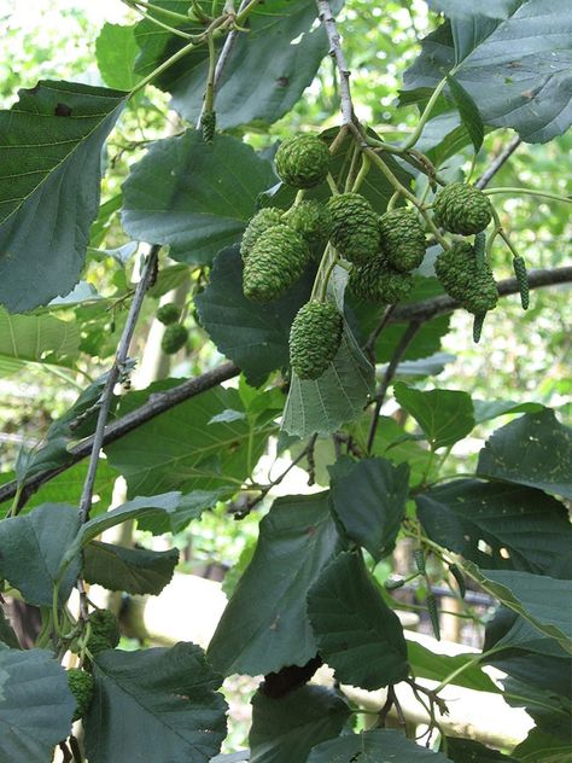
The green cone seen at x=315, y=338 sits 36.9cm from the camera.
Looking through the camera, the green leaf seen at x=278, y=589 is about 45.8cm away.
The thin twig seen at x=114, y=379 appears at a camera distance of 44.0cm.
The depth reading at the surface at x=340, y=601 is 41.1cm.
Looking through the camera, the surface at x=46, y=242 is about 42.9cm away.
